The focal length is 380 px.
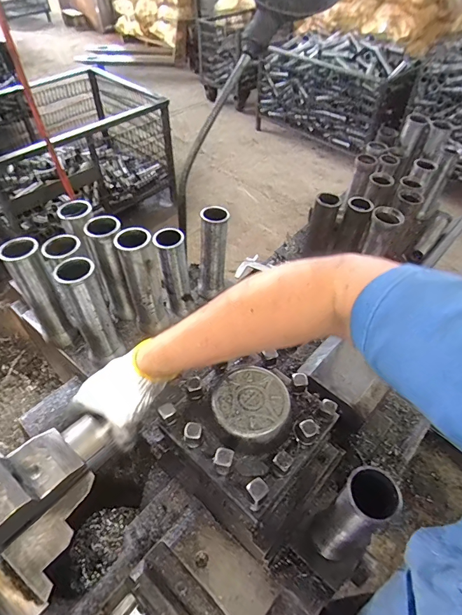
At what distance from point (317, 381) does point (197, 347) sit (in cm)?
24.1

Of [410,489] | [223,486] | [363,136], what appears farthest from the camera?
[363,136]

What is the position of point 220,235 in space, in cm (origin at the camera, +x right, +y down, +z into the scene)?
(-1.9, -12.9, 67.3)

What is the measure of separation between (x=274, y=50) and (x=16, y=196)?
5.861 feet

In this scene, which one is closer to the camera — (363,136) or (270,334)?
(270,334)

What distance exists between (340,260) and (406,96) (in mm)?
2148

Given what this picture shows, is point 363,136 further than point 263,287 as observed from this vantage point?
Yes

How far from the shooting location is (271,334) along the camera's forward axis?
1.160ft

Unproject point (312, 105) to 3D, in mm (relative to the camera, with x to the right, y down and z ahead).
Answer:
(554, -1369, 2553)

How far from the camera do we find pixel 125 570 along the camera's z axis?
502 millimetres

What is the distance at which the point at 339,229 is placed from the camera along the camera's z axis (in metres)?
0.832

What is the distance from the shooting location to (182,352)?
0.386m

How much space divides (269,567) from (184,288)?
44.8 centimetres

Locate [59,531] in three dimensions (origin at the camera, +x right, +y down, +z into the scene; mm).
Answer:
(-183, 239, 402)

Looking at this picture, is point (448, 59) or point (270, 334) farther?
point (448, 59)

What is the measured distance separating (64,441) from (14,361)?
139.8cm

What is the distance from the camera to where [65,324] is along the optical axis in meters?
0.615

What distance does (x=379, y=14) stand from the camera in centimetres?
224.9

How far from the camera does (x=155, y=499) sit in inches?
22.20

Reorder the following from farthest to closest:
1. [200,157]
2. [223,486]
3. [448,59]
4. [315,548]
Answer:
[200,157], [448,59], [315,548], [223,486]

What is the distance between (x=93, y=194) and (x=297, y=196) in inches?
52.12

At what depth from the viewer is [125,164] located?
2.313 metres

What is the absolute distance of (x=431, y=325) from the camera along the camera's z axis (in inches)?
10.55
